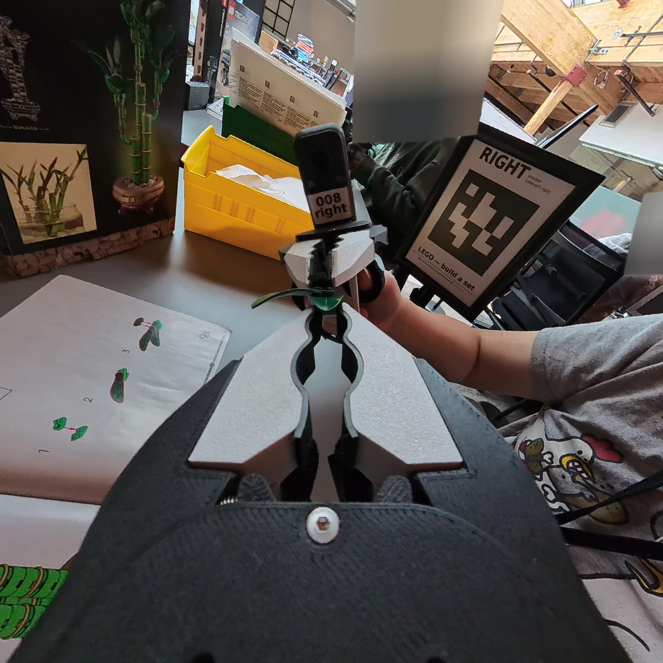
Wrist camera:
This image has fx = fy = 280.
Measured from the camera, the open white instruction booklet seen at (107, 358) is 25 cm away.
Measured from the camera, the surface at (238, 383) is 9 cm away.
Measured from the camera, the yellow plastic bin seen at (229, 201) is 40 cm away.
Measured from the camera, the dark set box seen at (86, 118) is 24 cm away.
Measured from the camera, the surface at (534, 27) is 430 cm away.
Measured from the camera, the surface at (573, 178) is 45 cm away.
